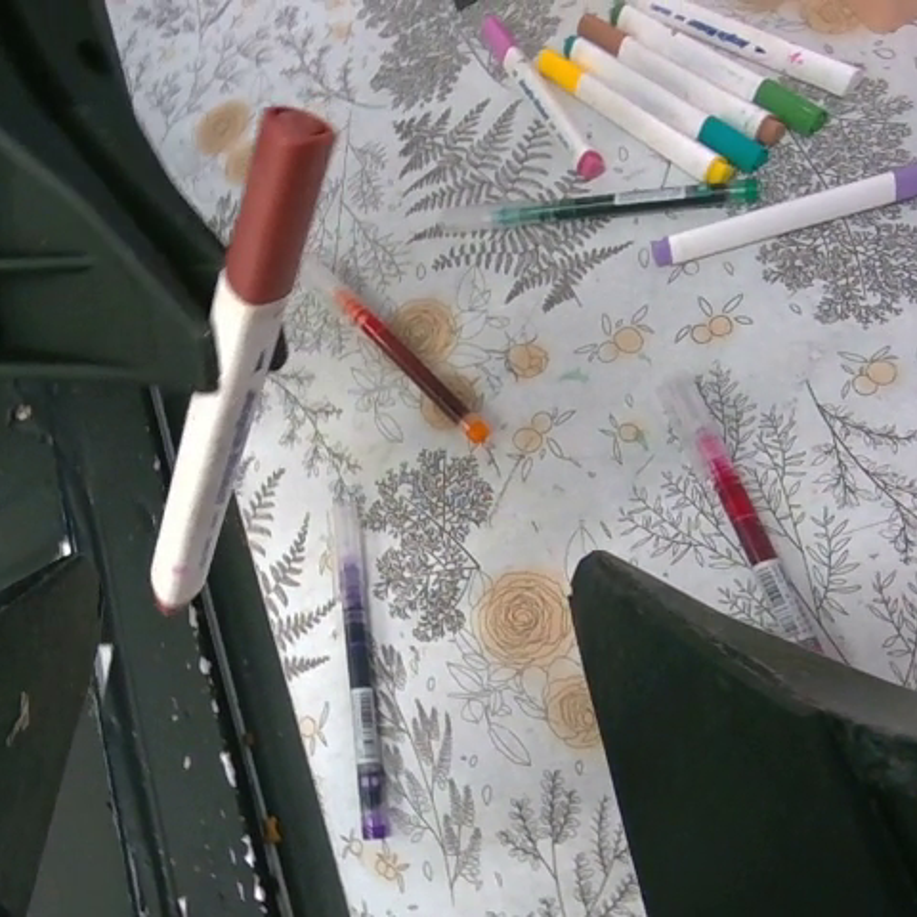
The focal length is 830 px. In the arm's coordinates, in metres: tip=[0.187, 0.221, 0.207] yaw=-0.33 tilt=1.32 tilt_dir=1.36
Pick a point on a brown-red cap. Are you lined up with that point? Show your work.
Brown-red cap: at (295, 142)
Where the gripper would land, going straight down: (559, 707)
Error right in the image ≈ 0.015 m, ignoring height (the point only appears left of the landing spot because of the viewpoint)
Error up in the image ≈ 0.051 m
Image right, in the arm's axes = (cos(yaw), sin(yaw)) = (cos(-0.33), sin(-0.33)) = (0.946, -0.324)
Image up, in the arm's axes = (-sin(yaw), cos(yaw)) = (0.324, 0.946)
Move = error right · image right + error up · image up = 0.015 · (0.946, -0.324) + 0.051 · (0.324, 0.946) = (0.031, 0.043) m
New position = tip + move = (0.187, 0.221) + (0.031, 0.043) = (0.218, 0.264) m
Distance to move = √(0.031² + 0.043²) = 0.053 m
Lined up (within 0.02 m)? 0.053 ≥ 0.02, so no
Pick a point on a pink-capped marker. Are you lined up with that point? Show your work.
Pink-capped marker: at (497, 39)
Where the gripper would land, going straight down: (559, 707)
Error right in the image ≈ 0.007 m, ignoring height (the point only appears left of the landing spot because of the viewpoint)
Error up in the image ≈ 0.345 m
Image right, in the arm's axes = (cos(yaw), sin(yaw)) = (cos(-0.33), sin(-0.33)) = (0.946, -0.324)
Image up, in the arm's axes = (-sin(yaw), cos(yaw)) = (0.324, 0.946)
Move = error right · image right + error up · image up = 0.007 · (0.946, -0.324) + 0.345 · (0.324, 0.946) = (0.118, 0.324) m
New position = tip + move = (0.187, 0.221) + (0.118, 0.324) = (0.305, 0.545) m
Distance to move = √(0.118² + 0.324²) = 0.345 m
Lined up (within 0.02 m)? 0.345 ≥ 0.02, so no
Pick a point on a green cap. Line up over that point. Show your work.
Green cap: at (780, 100)
Where the gripper would land, going straight down: (559, 707)
Error right in the image ≈ 0.124 m
Error up in the image ≈ 0.245 m
Image right, in the arm's axes = (cos(yaw), sin(yaw)) = (cos(-0.33), sin(-0.33)) = (0.946, -0.324)
Image up, in the arm's axes = (-sin(yaw), cos(yaw)) = (0.324, 0.946)
Move = error right · image right + error up · image up = 0.124 · (0.946, -0.324) + 0.245 · (0.324, 0.946) = (0.197, 0.192) m
New position = tip + move = (0.187, 0.221) + (0.197, 0.192) = (0.384, 0.413) m
Distance to move = √(0.197² + 0.192²) = 0.275 m
Already lined up (within 0.02 m)? 0.275 ≥ 0.02, so no
